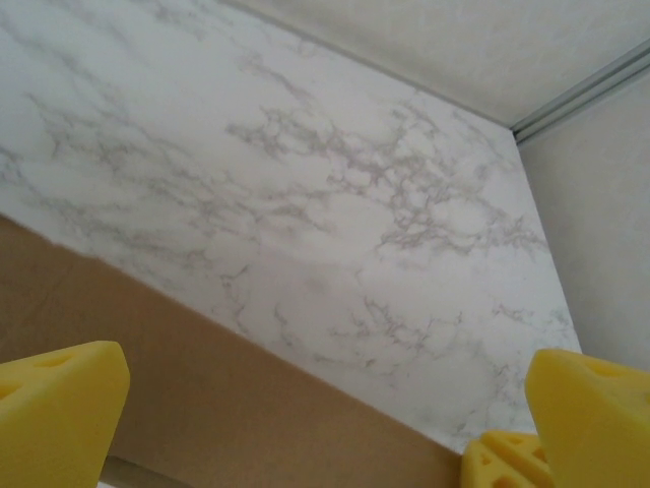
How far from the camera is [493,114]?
0.728m

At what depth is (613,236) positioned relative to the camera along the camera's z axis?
632 millimetres

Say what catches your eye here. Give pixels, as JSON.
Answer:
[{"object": "box", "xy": [203, 395]}]

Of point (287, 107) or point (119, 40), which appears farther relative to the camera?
point (287, 107)

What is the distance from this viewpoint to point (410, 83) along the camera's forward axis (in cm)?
60.6

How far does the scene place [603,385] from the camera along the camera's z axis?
0.072m

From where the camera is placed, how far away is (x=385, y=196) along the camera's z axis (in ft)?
1.555

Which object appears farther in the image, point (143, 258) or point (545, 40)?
point (545, 40)

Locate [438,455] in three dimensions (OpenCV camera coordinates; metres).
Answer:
(0.055, 0.102, 0.189)

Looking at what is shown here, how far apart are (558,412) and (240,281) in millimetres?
279

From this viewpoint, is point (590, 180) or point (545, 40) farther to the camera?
point (590, 180)

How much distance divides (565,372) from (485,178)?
594 mm

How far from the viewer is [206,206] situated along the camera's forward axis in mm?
341

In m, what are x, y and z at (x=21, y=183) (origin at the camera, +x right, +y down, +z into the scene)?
(-0.208, -0.040, 0.270)

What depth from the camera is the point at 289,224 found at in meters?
0.383

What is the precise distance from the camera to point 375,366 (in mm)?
379

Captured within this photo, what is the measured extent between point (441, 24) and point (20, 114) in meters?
0.499

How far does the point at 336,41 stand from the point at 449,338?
409mm
